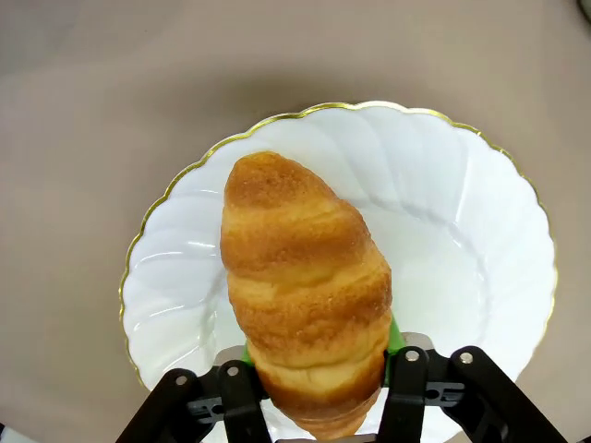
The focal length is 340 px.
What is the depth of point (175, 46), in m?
0.113
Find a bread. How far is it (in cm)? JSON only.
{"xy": [305, 287], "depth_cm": 9.7}
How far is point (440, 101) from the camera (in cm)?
12.3
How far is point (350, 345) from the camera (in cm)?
9.7
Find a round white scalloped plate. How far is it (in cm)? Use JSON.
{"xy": [462, 232], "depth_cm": 13.1}
